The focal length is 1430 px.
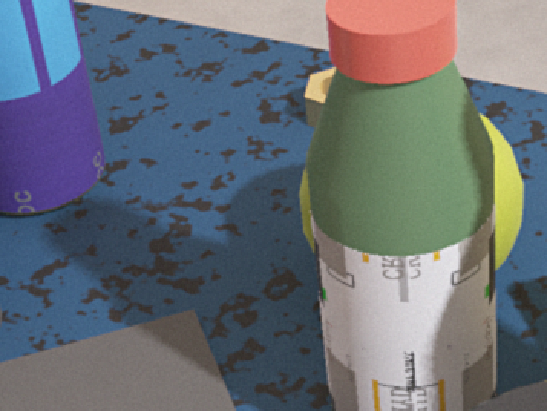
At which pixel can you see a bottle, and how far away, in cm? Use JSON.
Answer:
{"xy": [402, 223], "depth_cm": 34.9}

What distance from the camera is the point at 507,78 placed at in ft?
6.343

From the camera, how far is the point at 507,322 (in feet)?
1.502

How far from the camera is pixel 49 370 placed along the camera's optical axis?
17.95 inches

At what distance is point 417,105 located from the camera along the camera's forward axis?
339 millimetres

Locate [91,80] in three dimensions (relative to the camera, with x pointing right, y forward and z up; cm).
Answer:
(-7.7, 60.0, 5.3)

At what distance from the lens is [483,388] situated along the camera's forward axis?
39.4cm

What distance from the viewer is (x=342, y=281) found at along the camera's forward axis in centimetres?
36.9

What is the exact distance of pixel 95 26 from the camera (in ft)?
2.085

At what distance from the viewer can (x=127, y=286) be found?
1.608 ft
